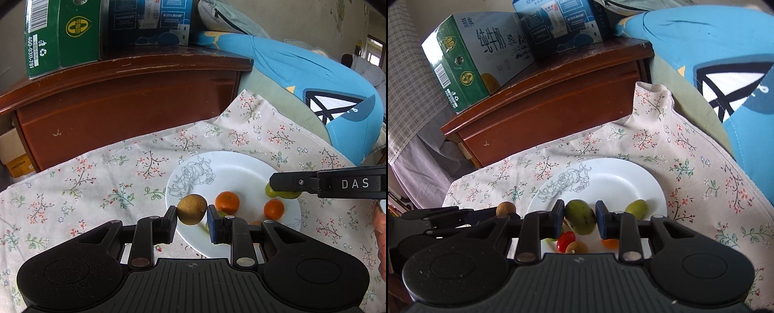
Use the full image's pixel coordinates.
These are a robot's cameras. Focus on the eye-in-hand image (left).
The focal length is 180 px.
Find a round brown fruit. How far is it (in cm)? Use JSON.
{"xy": [192, 209], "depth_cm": 13.9}
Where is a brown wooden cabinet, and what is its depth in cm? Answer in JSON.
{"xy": [125, 101], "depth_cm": 26.5}
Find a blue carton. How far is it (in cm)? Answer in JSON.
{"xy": [149, 21], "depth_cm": 35.6}
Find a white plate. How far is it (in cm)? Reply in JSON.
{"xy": [231, 166], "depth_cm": 30.4}
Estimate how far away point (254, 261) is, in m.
0.061
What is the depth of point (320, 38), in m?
0.841
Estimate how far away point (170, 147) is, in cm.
33.1
